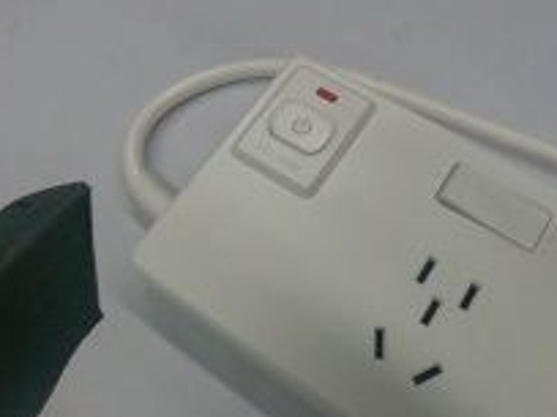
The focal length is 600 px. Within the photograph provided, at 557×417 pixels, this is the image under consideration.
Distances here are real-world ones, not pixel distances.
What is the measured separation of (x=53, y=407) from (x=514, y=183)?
0.480ft

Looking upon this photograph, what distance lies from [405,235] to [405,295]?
0.65 inches

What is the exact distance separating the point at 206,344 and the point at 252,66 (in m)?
0.10

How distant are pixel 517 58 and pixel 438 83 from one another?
0.03 meters

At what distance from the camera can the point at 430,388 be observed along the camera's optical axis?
0.483 feet

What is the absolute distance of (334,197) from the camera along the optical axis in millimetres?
169

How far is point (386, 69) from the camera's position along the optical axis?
0.21m

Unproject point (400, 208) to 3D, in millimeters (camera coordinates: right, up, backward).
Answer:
(34, 0, -166)

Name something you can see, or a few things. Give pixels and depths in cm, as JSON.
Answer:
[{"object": "strip", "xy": [416, 309], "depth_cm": 15.5}]

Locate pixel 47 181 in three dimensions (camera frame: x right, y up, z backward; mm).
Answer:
(-79, 10, -205)

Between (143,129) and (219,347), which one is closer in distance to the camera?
(219,347)

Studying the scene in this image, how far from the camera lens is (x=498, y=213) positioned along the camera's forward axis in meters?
0.16

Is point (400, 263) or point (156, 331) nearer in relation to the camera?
point (400, 263)

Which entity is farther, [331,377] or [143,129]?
[143,129]

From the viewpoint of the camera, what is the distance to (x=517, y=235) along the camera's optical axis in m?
0.16

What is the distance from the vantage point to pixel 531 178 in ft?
0.55

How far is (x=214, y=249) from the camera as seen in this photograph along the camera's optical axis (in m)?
0.17

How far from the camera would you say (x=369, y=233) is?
164 millimetres
